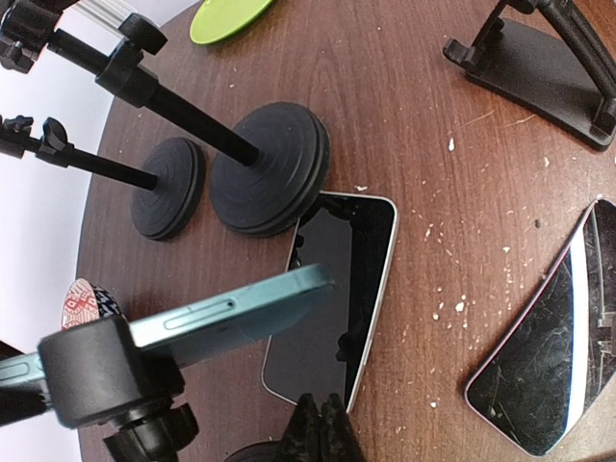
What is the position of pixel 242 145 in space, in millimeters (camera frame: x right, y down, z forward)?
(-53, -67, 219)

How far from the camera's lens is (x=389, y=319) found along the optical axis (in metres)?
0.194

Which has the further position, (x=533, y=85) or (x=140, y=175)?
(x=140, y=175)

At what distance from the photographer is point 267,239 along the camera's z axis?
0.813ft

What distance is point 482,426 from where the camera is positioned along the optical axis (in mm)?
153

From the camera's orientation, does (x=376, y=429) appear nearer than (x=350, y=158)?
Yes

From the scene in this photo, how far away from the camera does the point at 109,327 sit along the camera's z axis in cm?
6.2

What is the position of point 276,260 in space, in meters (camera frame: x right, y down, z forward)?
(-0.030, 0.014, 0.240)

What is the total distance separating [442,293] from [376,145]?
0.362ft

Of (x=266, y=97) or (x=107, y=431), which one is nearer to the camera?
(x=266, y=97)

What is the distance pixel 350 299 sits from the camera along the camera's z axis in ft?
0.659

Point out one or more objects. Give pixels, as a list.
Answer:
- dark phone (337, 289)

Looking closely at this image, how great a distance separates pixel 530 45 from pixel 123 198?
0.459 meters

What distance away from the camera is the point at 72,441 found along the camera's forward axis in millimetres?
362

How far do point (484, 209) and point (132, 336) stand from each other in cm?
18.9

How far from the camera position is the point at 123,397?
57mm

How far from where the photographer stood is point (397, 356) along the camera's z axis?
186mm

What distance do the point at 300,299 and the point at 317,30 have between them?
0.285 meters
